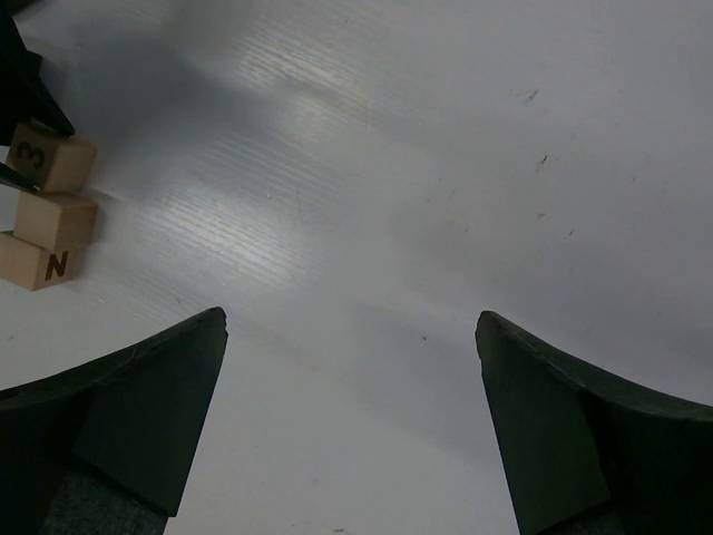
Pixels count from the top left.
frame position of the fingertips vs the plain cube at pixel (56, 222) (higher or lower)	lower
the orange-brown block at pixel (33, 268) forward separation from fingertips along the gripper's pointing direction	8.4 cm
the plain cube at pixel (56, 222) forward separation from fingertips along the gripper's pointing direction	10.2 cm
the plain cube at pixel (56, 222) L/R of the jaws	left
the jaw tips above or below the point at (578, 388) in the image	above
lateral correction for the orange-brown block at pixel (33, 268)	left: 19.7 cm
